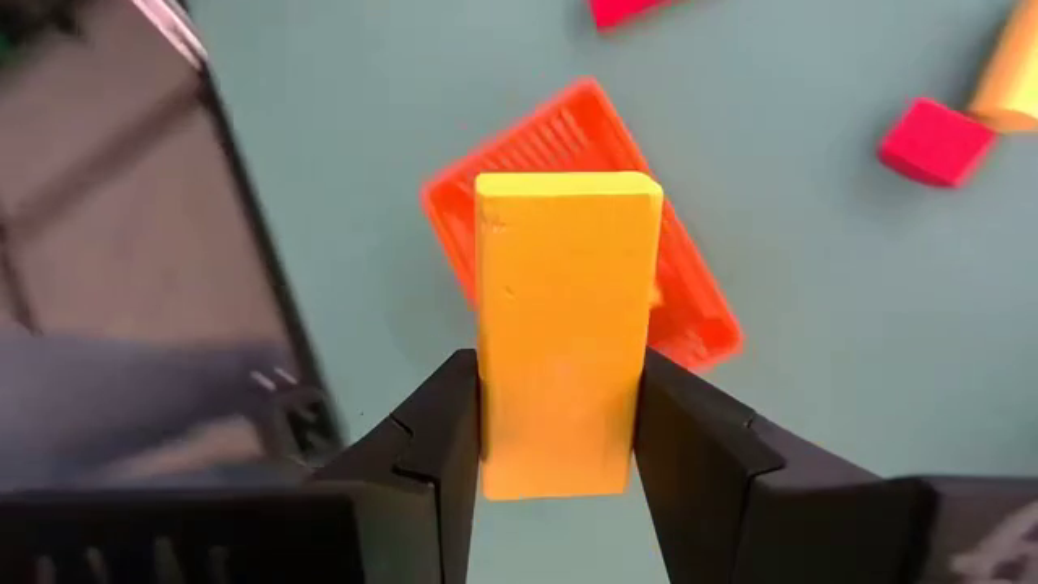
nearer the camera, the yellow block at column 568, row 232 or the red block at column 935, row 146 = yellow block
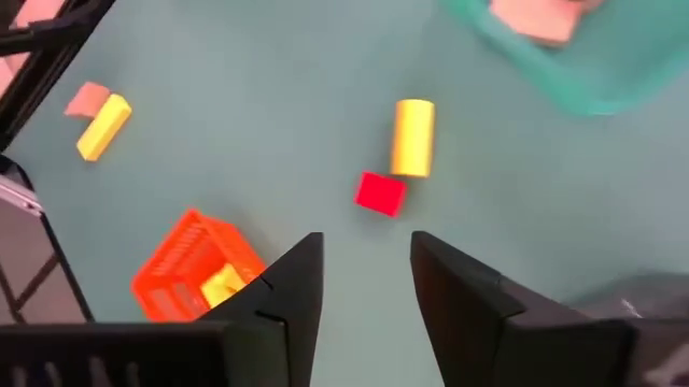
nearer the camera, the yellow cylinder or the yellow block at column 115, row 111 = yellow cylinder
